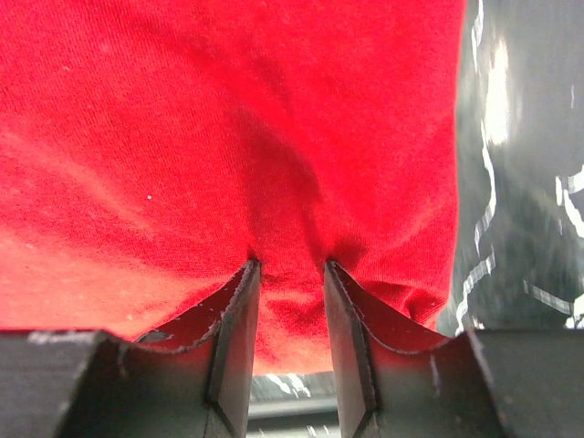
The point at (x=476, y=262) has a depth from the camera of 152 millimetres.
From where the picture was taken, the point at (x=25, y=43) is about 106 millimetres away.
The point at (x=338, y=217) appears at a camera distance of 133 millimetres.
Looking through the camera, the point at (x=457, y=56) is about 106 millimetres away.
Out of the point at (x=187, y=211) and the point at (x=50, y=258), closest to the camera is the point at (x=187, y=211).
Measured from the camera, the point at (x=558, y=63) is 106 millimetres away.
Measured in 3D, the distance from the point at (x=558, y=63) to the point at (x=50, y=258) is 199 millimetres.
